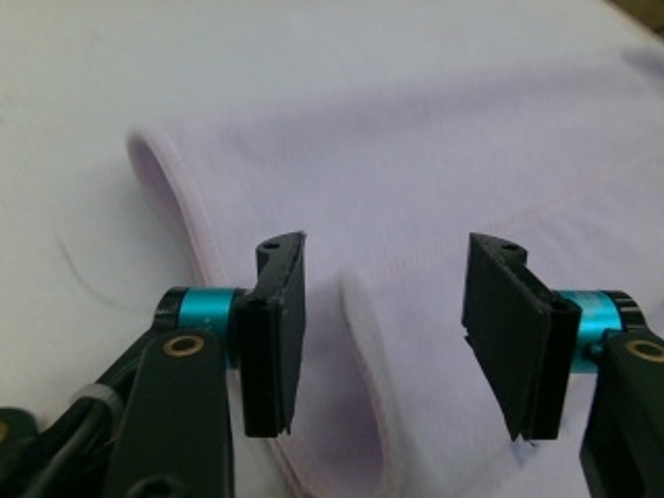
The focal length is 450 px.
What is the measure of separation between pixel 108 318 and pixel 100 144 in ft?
0.230

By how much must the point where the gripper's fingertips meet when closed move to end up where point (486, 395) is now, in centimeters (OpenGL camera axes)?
(3.2, -3.4, -1.3)

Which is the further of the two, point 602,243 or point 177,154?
point 602,243

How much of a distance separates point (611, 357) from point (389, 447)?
5.0 centimetres

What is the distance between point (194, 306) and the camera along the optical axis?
0.078 meters

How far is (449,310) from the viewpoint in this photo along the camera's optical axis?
0.513 ft

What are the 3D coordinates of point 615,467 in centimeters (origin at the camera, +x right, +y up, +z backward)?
(4.1, -3.2, -6.4)

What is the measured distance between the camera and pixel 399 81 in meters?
0.240

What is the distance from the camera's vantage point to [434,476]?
0.099 metres

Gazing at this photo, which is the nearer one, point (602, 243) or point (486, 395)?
point (486, 395)

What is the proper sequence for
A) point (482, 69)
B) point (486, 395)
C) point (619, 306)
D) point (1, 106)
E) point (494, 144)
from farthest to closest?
point (482, 69)
point (494, 144)
point (1, 106)
point (486, 395)
point (619, 306)

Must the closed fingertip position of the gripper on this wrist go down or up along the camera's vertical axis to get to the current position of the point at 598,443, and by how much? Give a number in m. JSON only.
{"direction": "down", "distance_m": 0.022}

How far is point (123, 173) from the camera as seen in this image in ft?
0.518

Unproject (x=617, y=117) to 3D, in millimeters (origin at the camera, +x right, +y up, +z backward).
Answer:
(182, 84, -282)

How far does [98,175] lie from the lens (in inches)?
6.09

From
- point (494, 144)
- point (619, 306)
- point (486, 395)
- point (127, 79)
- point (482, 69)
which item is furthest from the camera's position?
point (482, 69)

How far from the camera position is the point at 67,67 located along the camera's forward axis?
0.181 meters

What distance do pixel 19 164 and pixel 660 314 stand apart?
9.92 inches

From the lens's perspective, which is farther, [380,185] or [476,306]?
[380,185]

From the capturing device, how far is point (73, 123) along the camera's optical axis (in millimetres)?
165

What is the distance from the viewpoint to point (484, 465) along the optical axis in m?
0.122

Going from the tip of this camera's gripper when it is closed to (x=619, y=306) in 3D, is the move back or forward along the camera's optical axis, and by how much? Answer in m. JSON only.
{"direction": "back", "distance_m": 0.037}

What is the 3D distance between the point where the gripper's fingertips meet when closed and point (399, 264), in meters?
0.052

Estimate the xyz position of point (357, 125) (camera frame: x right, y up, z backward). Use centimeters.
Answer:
(1.1, 5.4, -19.7)

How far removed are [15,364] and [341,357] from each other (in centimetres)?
8.3

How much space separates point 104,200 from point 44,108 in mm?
49
